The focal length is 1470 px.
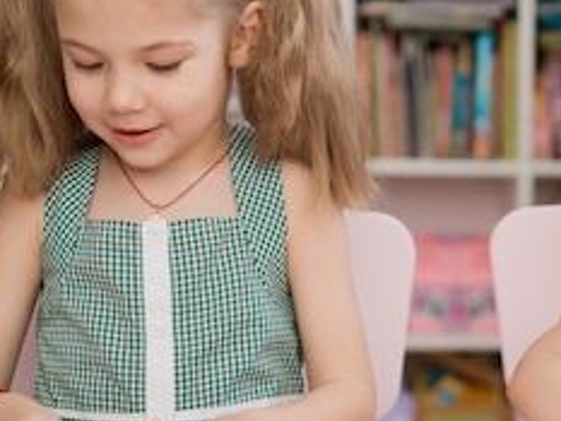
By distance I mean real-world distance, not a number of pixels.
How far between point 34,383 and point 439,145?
2.17 meters

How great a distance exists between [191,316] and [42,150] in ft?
0.76

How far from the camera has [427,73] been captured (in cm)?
358

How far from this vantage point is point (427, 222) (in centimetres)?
378

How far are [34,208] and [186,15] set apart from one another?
26 cm

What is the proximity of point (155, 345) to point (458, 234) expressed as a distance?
7.57ft

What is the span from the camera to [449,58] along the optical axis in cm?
356

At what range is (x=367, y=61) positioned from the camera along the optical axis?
11.6 ft

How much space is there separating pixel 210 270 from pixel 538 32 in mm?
2253

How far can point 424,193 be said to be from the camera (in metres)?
3.77

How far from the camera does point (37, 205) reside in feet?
4.95

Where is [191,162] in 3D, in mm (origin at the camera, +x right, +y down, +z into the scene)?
(-92, -50, 1544)

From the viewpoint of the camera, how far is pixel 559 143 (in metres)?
3.55

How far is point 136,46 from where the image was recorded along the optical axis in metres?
1.37

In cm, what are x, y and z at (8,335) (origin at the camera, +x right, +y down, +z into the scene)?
(-26, 12, 145)

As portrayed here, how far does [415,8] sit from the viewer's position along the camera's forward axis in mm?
3501

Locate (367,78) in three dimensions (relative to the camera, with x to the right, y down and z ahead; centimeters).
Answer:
(21, -32, 356)

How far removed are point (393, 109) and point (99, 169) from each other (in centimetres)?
208
